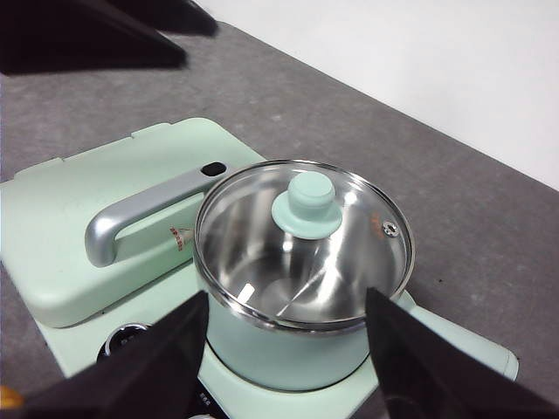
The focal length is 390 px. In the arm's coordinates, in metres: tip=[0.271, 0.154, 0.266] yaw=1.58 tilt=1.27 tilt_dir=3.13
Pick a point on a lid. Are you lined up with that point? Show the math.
Lid: pixel (338, 227)
Spot straight below the gripper: below the image
Offset right in the image ≈ 0.041 m
Offset up in the image ≈ 0.126 m
Image right, in the arm's axes = (cos(yaw), sin(yaw)) = (cos(1.58), sin(1.58)) = (-0.009, 1.000)
Image up, in the arm's axes = (-sin(yaw), cos(yaw)) = (-1.000, -0.009)
Move = offset right · image right + offset up · image up = 0.041 · (-0.009, 1.000) + 0.126 · (-1.000, -0.009) = (-0.126, 0.040) m
New position = tip + move = (0.271, 0.154) + (-0.126, 0.040) = (0.145, 0.194) m
Distance to move = √((-0.126)² + 0.040²) = 0.132 m
Lined up (within 0.02 m)? 0.132 ≥ 0.02, so no
